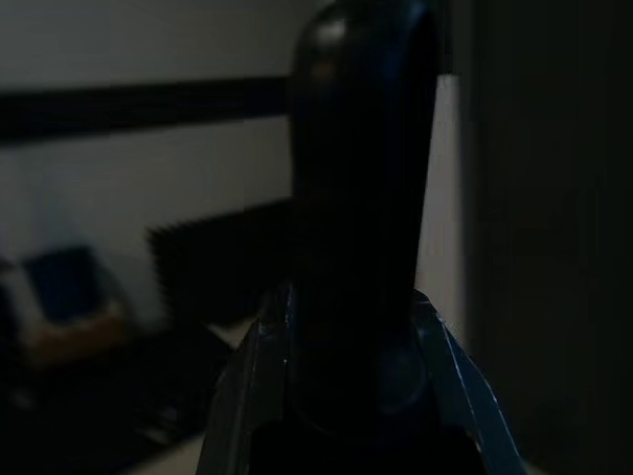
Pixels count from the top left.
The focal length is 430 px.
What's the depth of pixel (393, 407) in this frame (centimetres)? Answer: About 6.5 cm.
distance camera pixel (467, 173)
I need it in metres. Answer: Its depth is about 0.912 m.
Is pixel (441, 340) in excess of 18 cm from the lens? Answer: nope
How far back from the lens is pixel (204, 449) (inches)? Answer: I'd say 2.4 in.
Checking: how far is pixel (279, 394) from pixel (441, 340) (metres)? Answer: Somewhere around 0.031 m.
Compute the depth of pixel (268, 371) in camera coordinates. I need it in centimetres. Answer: Pixel (268, 371) sits about 6.8 cm away.
